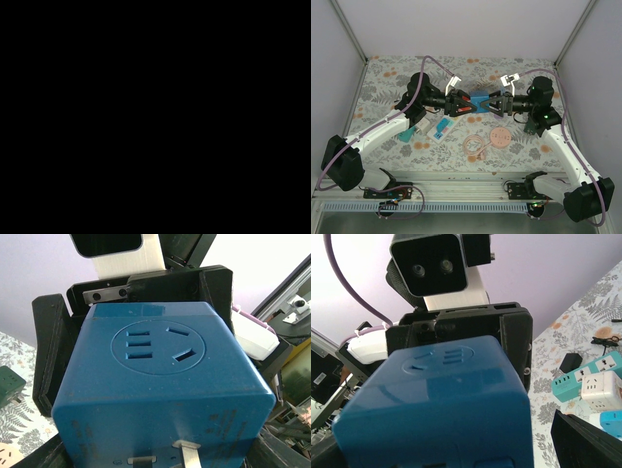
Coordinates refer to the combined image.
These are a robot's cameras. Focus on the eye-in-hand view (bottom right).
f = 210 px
Aim at the cube near [437, 404] image vertical direction: up
lateral correction for the cube near [437, 404]: left by 0.3 inches
